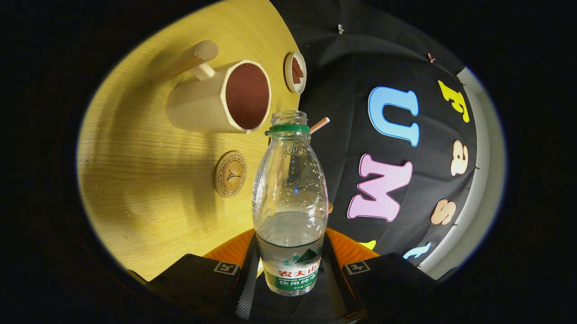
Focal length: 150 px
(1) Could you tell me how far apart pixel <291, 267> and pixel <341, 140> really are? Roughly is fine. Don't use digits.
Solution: Sixty centimetres
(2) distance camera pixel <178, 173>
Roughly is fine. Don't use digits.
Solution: Fifteen centimetres
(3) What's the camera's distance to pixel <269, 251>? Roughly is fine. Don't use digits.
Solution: Ten centimetres
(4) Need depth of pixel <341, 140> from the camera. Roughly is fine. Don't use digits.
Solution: Sixty-one centimetres
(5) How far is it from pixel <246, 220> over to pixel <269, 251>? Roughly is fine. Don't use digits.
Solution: Twenty-five centimetres
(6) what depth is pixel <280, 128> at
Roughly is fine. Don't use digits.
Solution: Ten centimetres
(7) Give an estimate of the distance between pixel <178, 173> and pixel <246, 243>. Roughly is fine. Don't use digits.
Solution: Fourteen centimetres
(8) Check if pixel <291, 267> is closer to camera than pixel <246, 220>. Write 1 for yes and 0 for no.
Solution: 1
